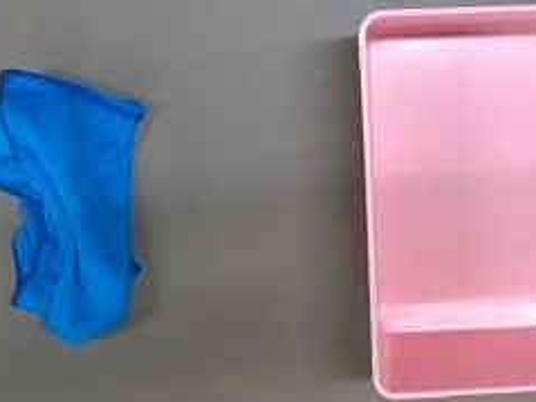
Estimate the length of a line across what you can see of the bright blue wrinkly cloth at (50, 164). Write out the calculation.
Real span ~ 17.2 cm
Edges: (46, 323), (53, 76)
Span in the image = sqrt((53 - 46)**2 + (323 - 76)**2) = 247 px
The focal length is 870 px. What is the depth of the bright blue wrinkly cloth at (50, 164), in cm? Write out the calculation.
Depth = focal length * real span / span in the image = 870 * 17.2 / 247 = 60.6 cm
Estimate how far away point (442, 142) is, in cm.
61.7
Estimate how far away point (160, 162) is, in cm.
62.2
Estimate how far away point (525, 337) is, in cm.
61.3
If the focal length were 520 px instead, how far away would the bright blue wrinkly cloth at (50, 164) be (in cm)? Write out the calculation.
Depth = focal length * real span / span in the image = 520 * 17.2 / 247 = 36.2 cm
